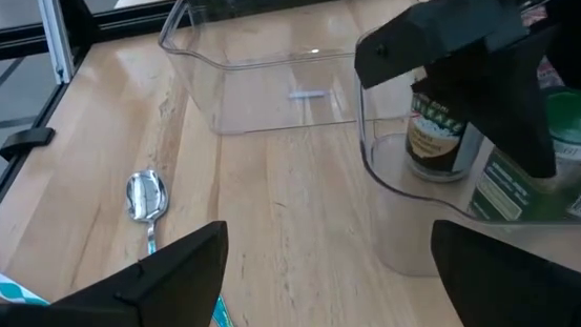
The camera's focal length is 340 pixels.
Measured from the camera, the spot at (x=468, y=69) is 14.7 cm away.
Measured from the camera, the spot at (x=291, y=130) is 36.2 cm away.
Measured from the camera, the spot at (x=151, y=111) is 41.9 cm away.
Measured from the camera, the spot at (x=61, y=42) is 49.5 cm away.
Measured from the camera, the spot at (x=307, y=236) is 27.5 cm away.
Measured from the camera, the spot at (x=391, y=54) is 13.3 cm away.
